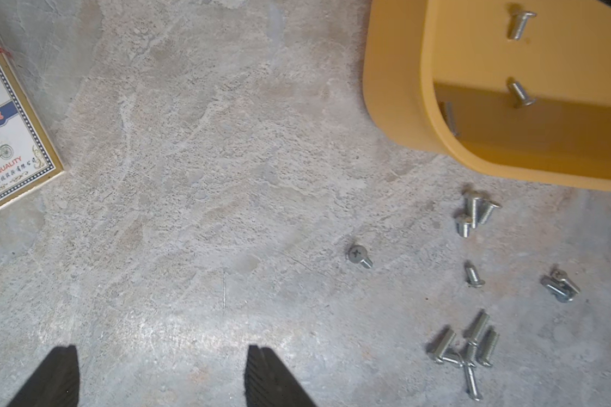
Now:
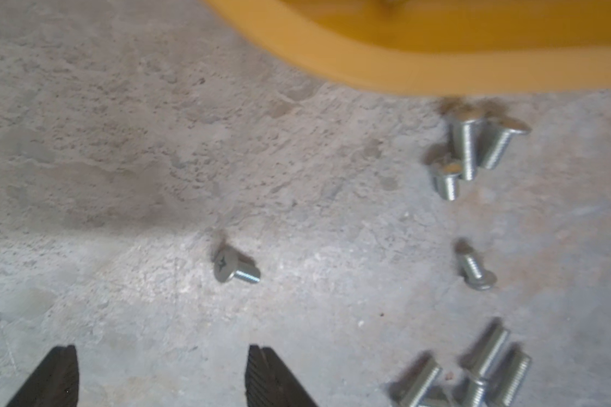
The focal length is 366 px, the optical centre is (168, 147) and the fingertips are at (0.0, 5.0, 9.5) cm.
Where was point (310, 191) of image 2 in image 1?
[399, 222]
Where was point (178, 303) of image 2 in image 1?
[324, 276]
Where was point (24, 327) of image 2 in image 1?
[237, 279]
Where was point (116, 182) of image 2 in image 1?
[306, 201]
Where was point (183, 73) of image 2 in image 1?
[349, 152]
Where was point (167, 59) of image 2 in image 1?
[343, 144]
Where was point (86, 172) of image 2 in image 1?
[293, 193]
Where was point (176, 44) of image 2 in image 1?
[348, 138]
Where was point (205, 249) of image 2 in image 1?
[343, 246]
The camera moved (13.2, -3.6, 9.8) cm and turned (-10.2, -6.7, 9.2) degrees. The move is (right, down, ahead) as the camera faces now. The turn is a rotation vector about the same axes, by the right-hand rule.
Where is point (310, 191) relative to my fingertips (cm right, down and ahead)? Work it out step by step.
In image 1: (399, 222)
Lens distortion: small
With the camera's turn undone = (399, 222) rotated by (10.2, 6.7, -9.2) degrees = (465, 116)
Parallax in x = 465 - 310 = 155 px
Pixels from centre = 465 - 168 = 297 px
Depth = (focal length · move right - pixels from centre · move ahead) / parallax = (366 · 13.2 - 297 · 9.8) / 155 = (4831.2 - 2910.6) / 155 = 1920.6 / 155 = 12.4 cm
Right of the camera = (x - centre x) · depth / focal length = (310 - 168) · 12.4 / 366 = 4.8 cm
Down from the camera = (y - centre y) · depth / focal length = (191 - 147) · 12.4 / 366 = 1.5 cm
Offset = (right, down, depth) - fingertips = (4.8, 1.5, 12.4) - (0.0, 5.0, 9.5) = (4.8, -3.5, 2.9) cm
Between the fingers? no
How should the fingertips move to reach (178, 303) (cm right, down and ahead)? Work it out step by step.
In image 1: (324, 276)
Lens distortion: small
With the camera's turn undone = (324, 276) rotated by (10.2, 6.7, -9.2) degrees = (384, 182)
Parallax in x = 384 - 178 = 206 px
Pixels from centre = 384 - 168 = 216 px
Depth = (focal length · move right - pixels from centre · move ahead) / parallax = (366 · 13.2 - 216 · 9.8) / 206 = (4831.2 - 2116.8) / 206 = 2714.4 / 206 = 13.2 cm
Right of the camera ≈ 0.4 cm
Down from the camera ≈ 5.3 cm
Offset = (right, down, depth) - fingertips = (0.4, 5.3, 13.2) - (0.0, 5.0, 9.5) = (0.4, 0.3, 3.7) cm
Between the fingers? no
